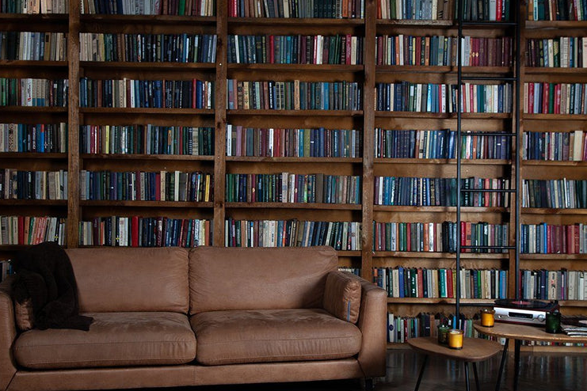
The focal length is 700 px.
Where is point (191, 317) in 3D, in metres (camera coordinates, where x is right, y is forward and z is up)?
(-0.63, 4.33, -0.76)

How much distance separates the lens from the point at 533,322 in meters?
3.87

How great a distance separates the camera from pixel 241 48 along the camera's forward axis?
17.3 ft

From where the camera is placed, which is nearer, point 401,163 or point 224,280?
point 224,280

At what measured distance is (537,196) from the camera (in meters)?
5.25

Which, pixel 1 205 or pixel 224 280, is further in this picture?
pixel 1 205

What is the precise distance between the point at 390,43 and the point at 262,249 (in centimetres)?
190

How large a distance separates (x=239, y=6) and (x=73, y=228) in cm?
209

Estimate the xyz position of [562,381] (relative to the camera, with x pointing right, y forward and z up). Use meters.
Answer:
(1.66, 4.27, -1.15)

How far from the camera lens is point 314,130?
17.3 ft

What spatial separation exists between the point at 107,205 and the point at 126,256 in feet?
3.06

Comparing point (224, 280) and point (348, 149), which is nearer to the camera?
point (224, 280)

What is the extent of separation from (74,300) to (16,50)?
230cm

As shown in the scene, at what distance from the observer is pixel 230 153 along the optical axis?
208 inches

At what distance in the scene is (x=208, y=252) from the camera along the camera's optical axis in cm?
458

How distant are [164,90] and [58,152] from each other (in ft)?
3.05

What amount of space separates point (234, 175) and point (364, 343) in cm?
187

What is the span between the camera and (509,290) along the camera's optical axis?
17.2 feet

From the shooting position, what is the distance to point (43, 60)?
5258 mm

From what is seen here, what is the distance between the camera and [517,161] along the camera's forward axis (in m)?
5.16

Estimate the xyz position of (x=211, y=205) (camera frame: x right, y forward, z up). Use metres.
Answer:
(-0.62, 5.26, -0.07)
